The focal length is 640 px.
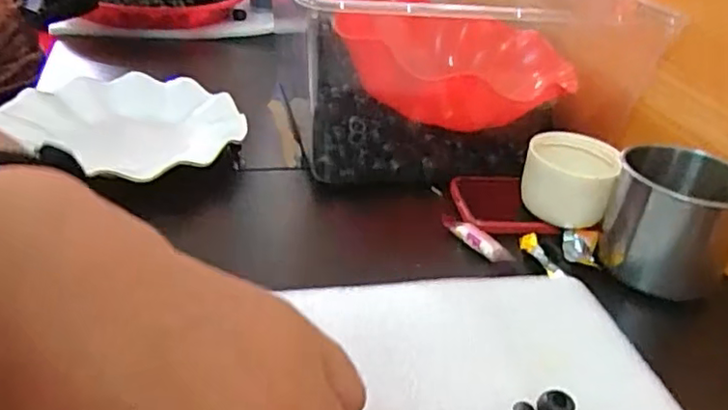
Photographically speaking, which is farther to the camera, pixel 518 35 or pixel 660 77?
pixel 518 35

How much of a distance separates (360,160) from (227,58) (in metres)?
0.318

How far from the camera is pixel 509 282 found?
0.399m

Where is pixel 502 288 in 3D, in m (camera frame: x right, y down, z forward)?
(0.085, 0.052, 0.391)

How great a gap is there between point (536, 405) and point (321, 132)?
11.44 inches

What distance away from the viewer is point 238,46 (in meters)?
0.757

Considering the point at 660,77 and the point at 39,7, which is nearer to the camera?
the point at 660,77

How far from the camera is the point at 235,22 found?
0.777 metres

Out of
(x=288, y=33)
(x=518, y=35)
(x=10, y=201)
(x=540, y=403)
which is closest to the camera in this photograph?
(x=10, y=201)

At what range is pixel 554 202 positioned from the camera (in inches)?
17.75

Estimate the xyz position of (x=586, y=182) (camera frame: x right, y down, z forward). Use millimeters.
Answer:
(153, -15, 436)

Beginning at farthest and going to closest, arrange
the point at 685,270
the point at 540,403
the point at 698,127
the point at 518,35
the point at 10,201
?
1. the point at 518,35
2. the point at 698,127
3. the point at 685,270
4. the point at 540,403
5. the point at 10,201

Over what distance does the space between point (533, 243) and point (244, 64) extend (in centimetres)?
42.3

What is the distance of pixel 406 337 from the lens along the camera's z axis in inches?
13.61

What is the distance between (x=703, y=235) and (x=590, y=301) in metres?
0.082

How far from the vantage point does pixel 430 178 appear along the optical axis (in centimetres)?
50.2

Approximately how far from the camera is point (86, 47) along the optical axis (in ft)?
2.348

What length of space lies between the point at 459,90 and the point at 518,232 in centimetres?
14.3

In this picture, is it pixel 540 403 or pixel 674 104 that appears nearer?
pixel 540 403

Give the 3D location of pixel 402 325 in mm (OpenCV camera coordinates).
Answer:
(21, 67, 352)

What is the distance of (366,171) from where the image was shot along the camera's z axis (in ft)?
1.626

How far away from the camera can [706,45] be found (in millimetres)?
462

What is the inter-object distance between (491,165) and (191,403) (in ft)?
1.360
